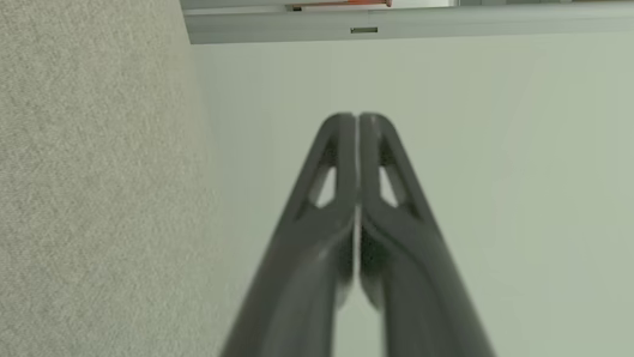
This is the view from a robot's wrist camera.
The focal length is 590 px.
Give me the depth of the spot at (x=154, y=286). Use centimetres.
34.8 centimetres.
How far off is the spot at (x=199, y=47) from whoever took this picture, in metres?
0.769 metres.
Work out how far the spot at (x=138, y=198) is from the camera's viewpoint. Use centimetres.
32.7 centimetres.
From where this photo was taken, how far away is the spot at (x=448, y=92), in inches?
30.6 inches.
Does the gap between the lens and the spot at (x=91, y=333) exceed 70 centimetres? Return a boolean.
False
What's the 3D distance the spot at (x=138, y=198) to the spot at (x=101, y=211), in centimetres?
4.0 centimetres.
